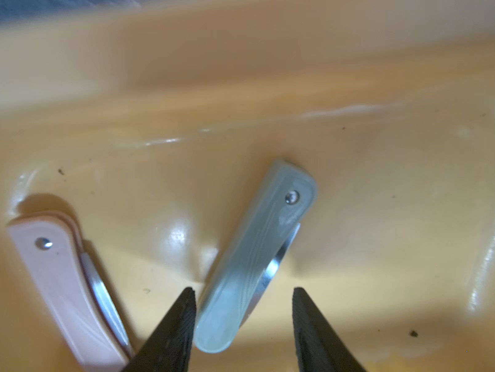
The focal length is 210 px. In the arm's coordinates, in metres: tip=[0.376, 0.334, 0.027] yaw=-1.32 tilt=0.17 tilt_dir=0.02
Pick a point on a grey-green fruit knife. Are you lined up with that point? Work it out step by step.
Grey-green fruit knife: at (244, 258)
Going straight down, the gripper lands at: (241, 294)
Offset right in the image ≈ 0.002 m
Offset up in the image ≈ 0.018 m
Image right, in the arm's axes = (cos(yaw), sin(yaw)) = (cos(-1.32), sin(-1.32)) = (0.248, -0.969)
Image up, in the arm's axes = (-sin(yaw), cos(yaw)) = (0.969, 0.248)
Move = offset right × image right + offset up × image up = 0.002 × (0.248, -0.969) + 0.018 × (0.969, 0.248) = (0.018, 0.003) m
Goal = tip + move = (0.376, 0.334) + (0.018, 0.003) = (0.394, 0.337) m
Length of the move = √(0.018² + 0.003²) = 0.018 m
Lined up (within 0.02 m)? 0.018 < 0.02, so yes
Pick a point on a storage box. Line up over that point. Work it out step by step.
Storage box: at (390, 154)
Going straight down, the gripper lands at: (241, 294)
Offset right in the image ≈ 0.065 m
Offset up in the image ≈ 0.060 m
Image right, in the arm's axes = (cos(yaw), sin(yaw)) = (cos(-1.32), sin(-1.32)) = (0.248, -0.969)
Image up, in the arm's axes = (-sin(yaw), cos(yaw)) = (0.969, 0.248)
Move = offset right × image right + offset up × image up = 0.065 × (0.248, -0.969) + 0.060 × (0.969, 0.248) = (0.074, -0.048) m
Goal = tip + move = (0.376, 0.334) + (0.074, -0.048) = (0.450, 0.286) m
Length of the move = √(0.074² + (-0.048)²) = 0.088 m
Lined up before the move (within 0.02 m)? 0.088 ≥ 0.02, so no
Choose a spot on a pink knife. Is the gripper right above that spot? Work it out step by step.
Pink knife: at (58, 284)
Going straight down, the gripper lands at: (241, 294)
Offset right in the image ≈ -0.086 m
Offset up in the image ≈ 0.004 m
Image right, in the arm's axes = (cos(yaw), sin(yaw)) = (cos(-1.32), sin(-1.32)) = (0.248, -0.969)
Image up, in the arm's axes = (-sin(yaw), cos(yaw)) = (0.969, 0.248)
Move = offset right × image right + offset up × image up = -0.086 × (0.248, -0.969) + 0.004 × (0.969, 0.248) = (-0.017, 0.084) m
Goal = tip + move = (0.376, 0.334) + (-0.017, 0.084) = (0.359, 0.418) m
Length of the move = √((-0.017)² + 0.084²) = 0.086 m
Lined up (within 0.02 m)? 0.086 ≥ 0.02, so no
